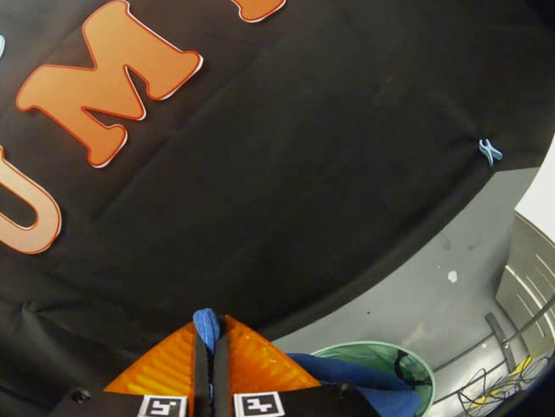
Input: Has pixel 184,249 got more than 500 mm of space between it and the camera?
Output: Yes.
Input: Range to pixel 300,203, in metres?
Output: Roughly 0.747 m.
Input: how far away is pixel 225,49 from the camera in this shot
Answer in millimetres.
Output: Roughly 515 mm.
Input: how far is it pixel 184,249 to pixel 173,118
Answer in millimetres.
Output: Roughly 383 mm.
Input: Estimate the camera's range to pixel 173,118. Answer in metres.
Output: Roughly 0.539 m.
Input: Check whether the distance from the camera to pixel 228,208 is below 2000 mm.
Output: Yes.
